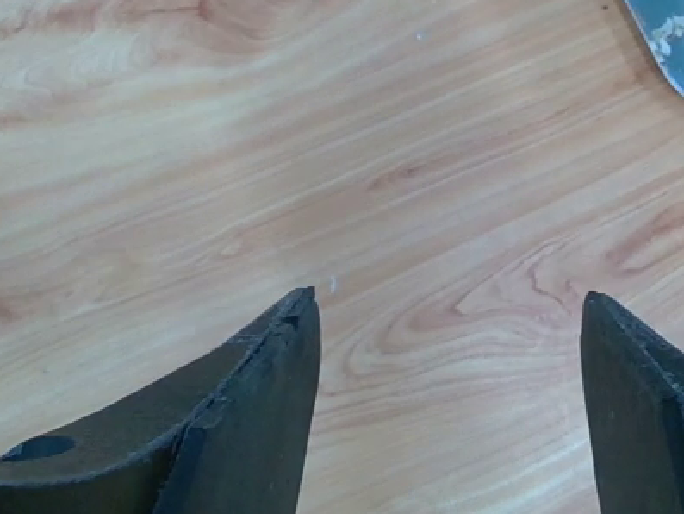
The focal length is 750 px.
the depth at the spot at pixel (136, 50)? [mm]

approximately 348 mm

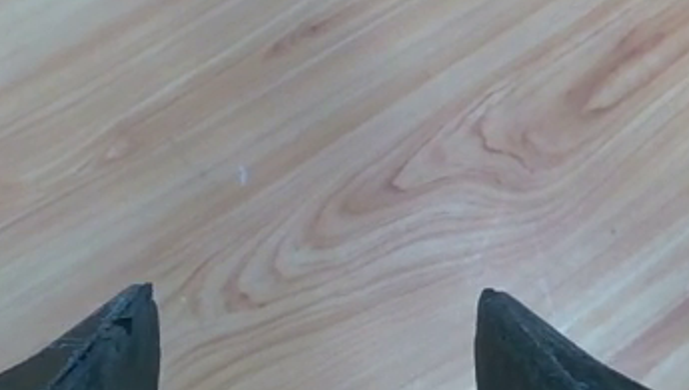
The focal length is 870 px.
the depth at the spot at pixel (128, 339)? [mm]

approximately 119 mm

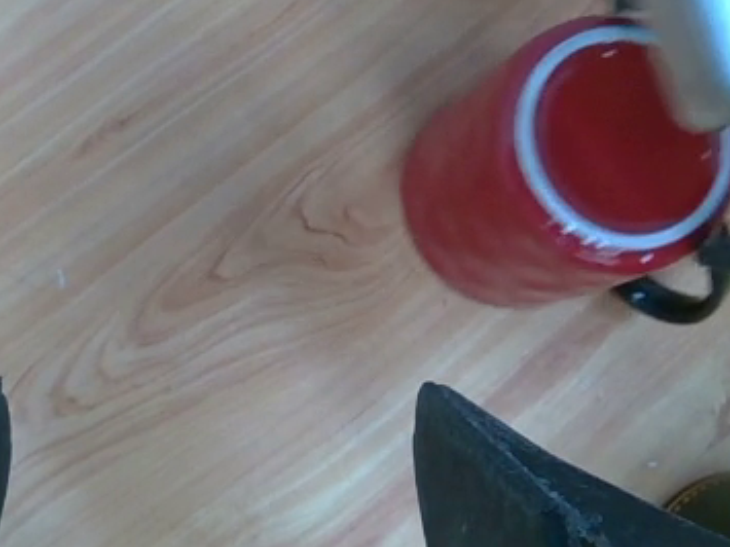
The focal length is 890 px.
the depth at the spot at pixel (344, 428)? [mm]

approximately 337 mm

